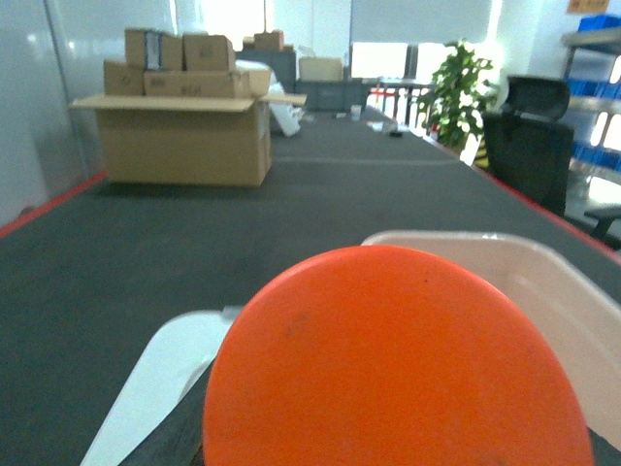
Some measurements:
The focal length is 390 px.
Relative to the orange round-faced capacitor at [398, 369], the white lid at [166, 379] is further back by 39.2 centimetres.
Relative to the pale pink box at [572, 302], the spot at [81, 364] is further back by 10.3 centimetres.
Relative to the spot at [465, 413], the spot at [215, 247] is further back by 73.4 centimetres.
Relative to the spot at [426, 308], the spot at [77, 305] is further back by 53.9 centimetres.
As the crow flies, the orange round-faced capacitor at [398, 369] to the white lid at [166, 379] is 45.6 centimetres.
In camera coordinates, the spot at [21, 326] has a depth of 55.7 centimetres.
